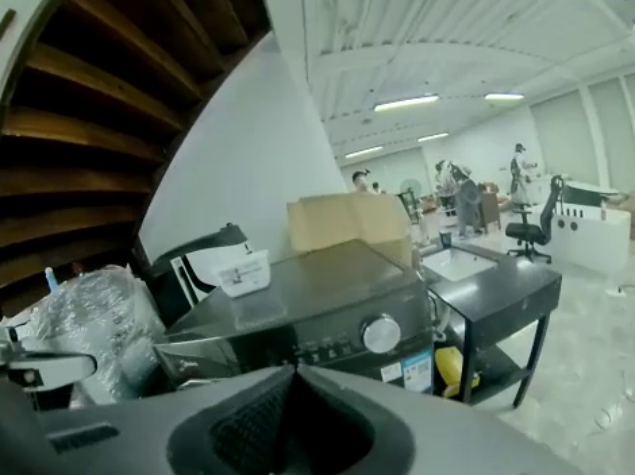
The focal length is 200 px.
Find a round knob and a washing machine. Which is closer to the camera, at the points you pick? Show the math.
Round knob: at (381, 332), depth ≈ 30.7 cm
Washing machine: at (318, 293), depth ≈ 40.4 cm
Compare the depths: 30.7 < 40.4
Answer: round knob
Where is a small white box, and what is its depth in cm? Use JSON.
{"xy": [243, 275], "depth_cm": 54.2}
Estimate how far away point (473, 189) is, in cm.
292.9
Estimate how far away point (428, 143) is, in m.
4.400
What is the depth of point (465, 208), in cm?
306.5
